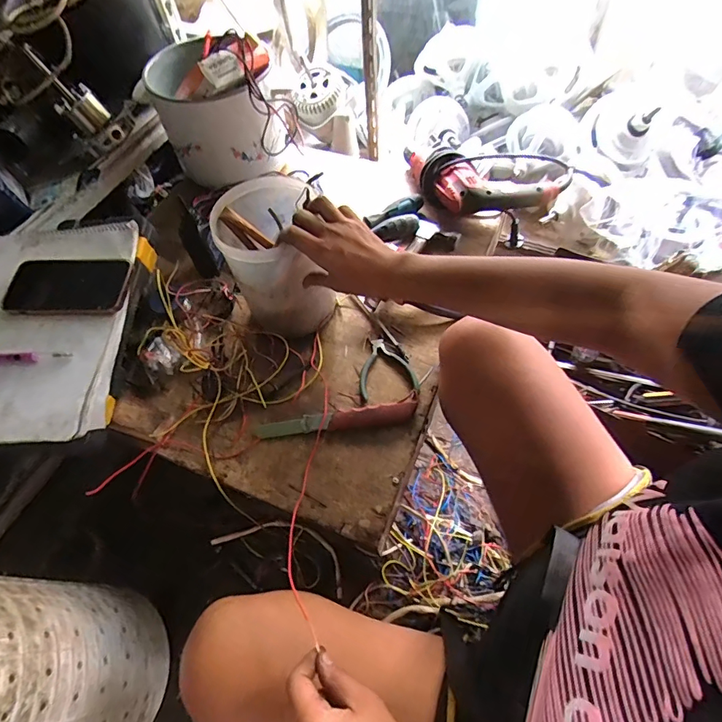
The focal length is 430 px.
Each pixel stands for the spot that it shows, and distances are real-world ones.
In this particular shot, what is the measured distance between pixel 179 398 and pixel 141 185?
580mm

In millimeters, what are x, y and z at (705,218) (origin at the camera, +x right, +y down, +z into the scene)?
(629, -259, 794)

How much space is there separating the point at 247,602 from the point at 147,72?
2.551 feet

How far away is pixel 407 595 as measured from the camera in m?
0.724

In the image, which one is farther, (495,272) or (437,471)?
(437,471)

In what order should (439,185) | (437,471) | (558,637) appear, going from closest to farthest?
(558,637) < (439,185) < (437,471)

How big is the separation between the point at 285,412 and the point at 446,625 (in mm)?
444

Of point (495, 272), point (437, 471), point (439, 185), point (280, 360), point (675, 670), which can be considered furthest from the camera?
point (437, 471)

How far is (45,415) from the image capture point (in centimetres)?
48.8

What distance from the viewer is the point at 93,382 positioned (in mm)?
504

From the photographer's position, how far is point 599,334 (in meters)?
0.401

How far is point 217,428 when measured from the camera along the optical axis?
0.568 m

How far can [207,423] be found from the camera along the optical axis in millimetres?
565

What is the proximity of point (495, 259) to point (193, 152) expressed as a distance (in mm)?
568

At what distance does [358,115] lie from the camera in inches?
38.32

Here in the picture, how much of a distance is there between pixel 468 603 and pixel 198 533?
501 millimetres

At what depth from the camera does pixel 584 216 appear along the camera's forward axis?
804mm

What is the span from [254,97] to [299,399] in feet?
1.540

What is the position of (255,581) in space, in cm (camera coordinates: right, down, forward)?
(-18.4, 38.4, 75.9)

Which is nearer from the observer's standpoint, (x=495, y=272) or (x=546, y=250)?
(x=495, y=272)

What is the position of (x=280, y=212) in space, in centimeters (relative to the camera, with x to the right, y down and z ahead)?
(-11.0, -20.3, 59.2)

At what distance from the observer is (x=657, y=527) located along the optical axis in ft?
0.802

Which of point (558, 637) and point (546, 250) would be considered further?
point (546, 250)
